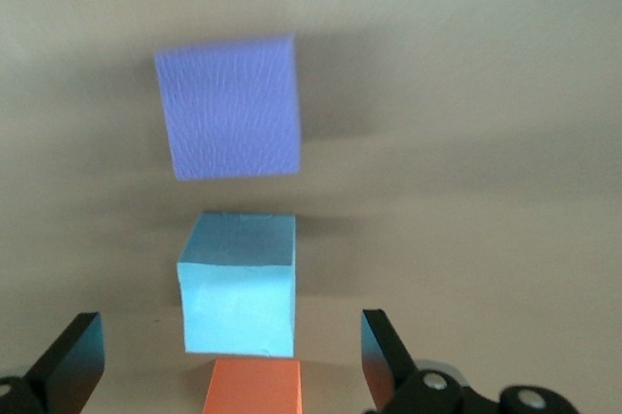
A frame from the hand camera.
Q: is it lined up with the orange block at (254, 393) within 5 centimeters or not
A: no
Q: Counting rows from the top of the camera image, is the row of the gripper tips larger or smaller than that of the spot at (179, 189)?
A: larger
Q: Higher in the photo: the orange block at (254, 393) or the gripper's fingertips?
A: the gripper's fingertips
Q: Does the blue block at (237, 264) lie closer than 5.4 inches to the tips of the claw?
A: yes
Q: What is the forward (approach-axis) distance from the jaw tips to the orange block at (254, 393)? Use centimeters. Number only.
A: 12.4
